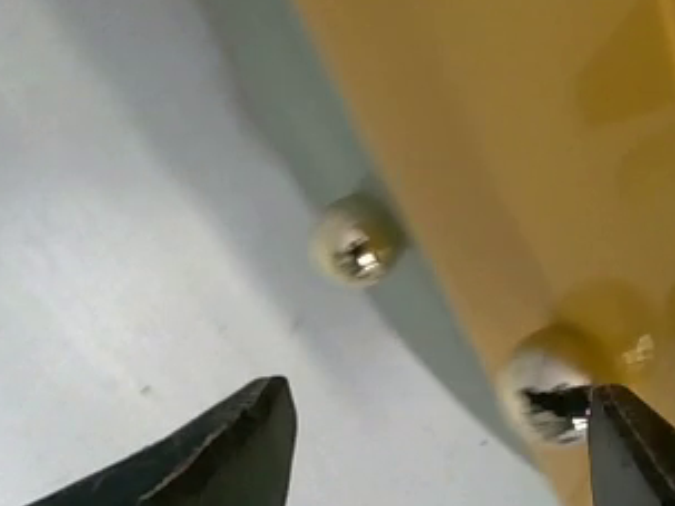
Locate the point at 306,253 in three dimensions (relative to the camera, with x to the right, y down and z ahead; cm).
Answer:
(-0.9, 0.0, 28.8)

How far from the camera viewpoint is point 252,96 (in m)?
0.266

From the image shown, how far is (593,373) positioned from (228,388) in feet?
0.527

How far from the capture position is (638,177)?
12.2 cm

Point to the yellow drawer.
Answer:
(486, 47)

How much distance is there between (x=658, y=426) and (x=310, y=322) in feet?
0.625

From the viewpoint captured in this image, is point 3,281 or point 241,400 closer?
point 241,400

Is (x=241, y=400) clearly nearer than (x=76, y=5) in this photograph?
Yes

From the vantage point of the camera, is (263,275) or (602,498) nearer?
(602,498)

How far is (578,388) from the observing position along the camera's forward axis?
5.66 inches

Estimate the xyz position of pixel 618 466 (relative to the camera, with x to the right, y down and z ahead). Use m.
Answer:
(0.038, 0.029, 0.113)

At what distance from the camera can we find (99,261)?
0.251 metres

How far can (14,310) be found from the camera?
0.241 m

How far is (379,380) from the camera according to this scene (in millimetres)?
318

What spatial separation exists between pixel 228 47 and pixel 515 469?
22.0 cm

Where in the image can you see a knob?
[553, 380]

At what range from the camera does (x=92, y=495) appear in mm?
98

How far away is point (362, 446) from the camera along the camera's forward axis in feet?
1.049

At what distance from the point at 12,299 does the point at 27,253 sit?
0.042 ft
